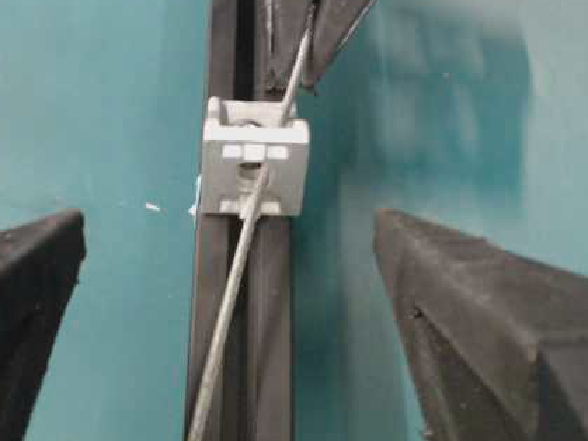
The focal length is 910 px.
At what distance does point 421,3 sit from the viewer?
10.66 inches

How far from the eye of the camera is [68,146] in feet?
0.775

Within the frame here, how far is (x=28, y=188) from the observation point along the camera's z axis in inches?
9.02

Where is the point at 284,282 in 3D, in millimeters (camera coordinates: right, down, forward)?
(-2, 12, 181)

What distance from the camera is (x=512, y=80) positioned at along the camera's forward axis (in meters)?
0.259

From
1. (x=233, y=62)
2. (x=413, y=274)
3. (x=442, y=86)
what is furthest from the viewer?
(x=442, y=86)

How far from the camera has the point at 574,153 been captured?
0.248 meters

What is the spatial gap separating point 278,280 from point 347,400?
4.3 centimetres

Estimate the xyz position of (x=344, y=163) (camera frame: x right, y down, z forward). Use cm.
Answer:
(1.3, -1.5, 24.0)

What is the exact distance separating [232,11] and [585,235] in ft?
0.343

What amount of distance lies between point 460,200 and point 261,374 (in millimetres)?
89

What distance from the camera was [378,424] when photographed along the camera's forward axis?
0.206 meters

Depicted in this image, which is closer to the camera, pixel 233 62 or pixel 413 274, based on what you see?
pixel 413 274

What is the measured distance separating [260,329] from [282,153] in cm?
3.4

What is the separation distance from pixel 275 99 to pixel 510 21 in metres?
0.102

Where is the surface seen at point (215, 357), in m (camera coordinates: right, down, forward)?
(-0.015, 0.025, 0.169)

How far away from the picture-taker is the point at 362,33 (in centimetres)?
26.3

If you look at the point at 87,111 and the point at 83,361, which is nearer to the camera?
the point at 83,361

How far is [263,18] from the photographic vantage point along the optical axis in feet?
0.698

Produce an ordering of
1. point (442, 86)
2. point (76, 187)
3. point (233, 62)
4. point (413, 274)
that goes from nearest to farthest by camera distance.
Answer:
point (413, 274)
point (233, 62)
point (76, 187)
point (442, 86)

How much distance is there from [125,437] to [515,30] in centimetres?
16.0

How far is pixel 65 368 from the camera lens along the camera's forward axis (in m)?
0.206

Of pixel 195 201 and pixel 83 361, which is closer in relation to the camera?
pixel 83 361
